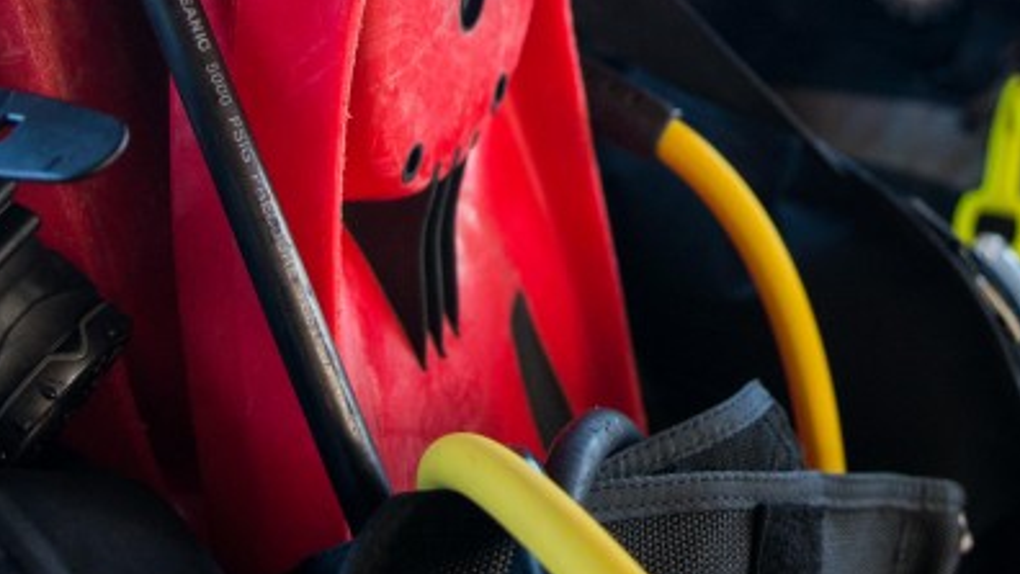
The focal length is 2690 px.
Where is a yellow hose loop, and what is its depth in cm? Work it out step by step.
Location: (768, 287)
Edge pixels: (683, 122), (846, 469)
Apparent span = √((846 − 683)² + (469 − 122)²) = 383 px
Actual span ≈ 13.7 cm
Depth = focal length × actual span ÷ apparent span = 2690 × 13.7 ÷ 383 = 96.2 cm
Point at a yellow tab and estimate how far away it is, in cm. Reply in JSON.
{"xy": [1008, 171], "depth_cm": 121.8}
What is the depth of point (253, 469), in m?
0.838
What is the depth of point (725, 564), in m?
0.761
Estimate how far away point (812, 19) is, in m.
1.435
